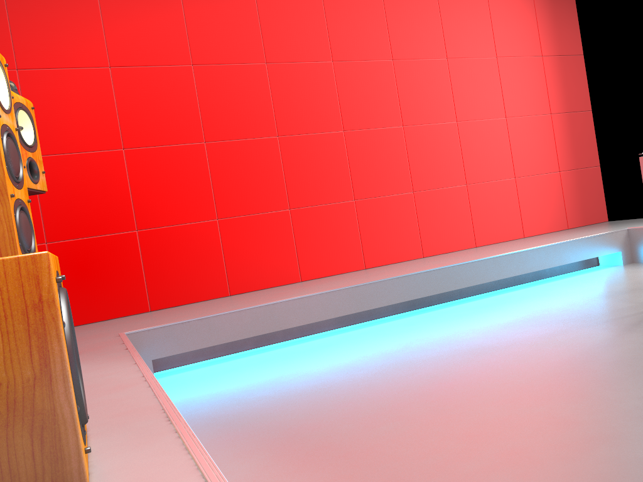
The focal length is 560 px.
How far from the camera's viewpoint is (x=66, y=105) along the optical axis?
10.7 feet

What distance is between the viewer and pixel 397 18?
4196mm

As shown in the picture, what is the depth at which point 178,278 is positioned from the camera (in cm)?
346

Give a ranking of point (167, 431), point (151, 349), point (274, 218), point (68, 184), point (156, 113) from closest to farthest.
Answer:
point (167, 431) → point (151, 349) → point (68, 184) → point (156, 113) → point (274, 218)

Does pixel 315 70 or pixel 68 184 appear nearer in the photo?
pixel 68 184

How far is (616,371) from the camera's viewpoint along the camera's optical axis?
1.72 meters

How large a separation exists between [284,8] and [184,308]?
2145 mm

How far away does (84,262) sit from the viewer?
325cm

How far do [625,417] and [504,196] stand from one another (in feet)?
10.9

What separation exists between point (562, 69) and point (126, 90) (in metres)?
3.63

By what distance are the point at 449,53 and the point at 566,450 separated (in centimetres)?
370

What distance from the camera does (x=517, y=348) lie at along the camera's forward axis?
2173 mm

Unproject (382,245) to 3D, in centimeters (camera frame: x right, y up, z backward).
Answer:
(45, -3, -405)

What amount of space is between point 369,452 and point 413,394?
1.46 feet

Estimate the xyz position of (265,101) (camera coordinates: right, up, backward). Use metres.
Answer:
(-0.38, 0.94, -3.74)

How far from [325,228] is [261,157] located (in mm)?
656

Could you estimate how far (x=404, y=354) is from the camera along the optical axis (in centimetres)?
237

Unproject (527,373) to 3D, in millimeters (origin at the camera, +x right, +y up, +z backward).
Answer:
(683, -439, -1851)

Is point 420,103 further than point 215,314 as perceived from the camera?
Yes

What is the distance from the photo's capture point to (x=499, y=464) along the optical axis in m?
1.24

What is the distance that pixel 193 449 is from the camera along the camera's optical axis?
3.02ft

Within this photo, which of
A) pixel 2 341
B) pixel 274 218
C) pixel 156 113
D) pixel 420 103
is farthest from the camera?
pixel 420 103

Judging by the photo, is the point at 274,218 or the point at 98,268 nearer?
the point at 98,268
